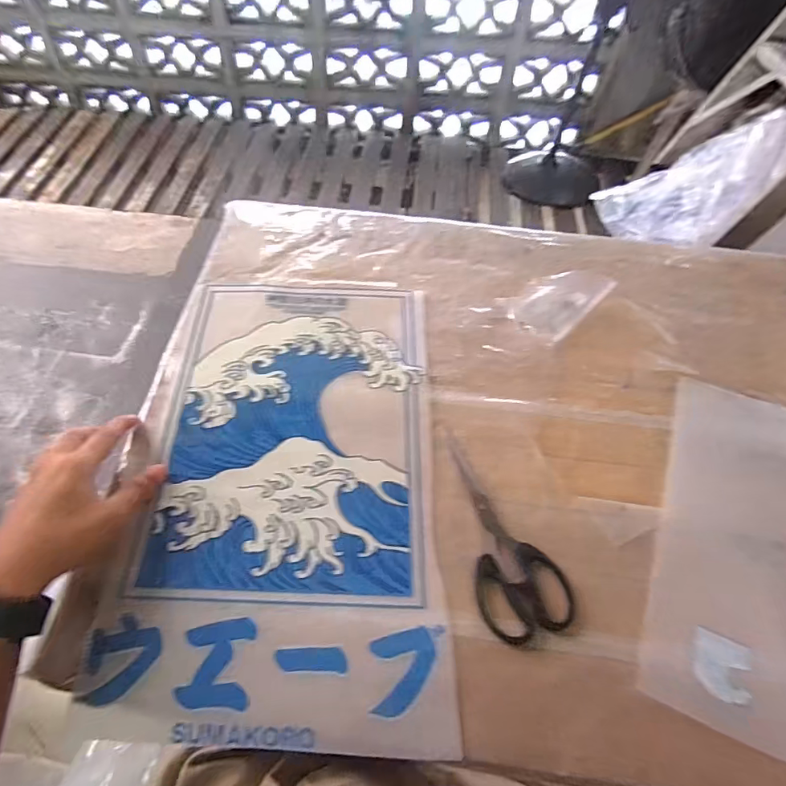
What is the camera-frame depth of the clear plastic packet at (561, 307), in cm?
49.6
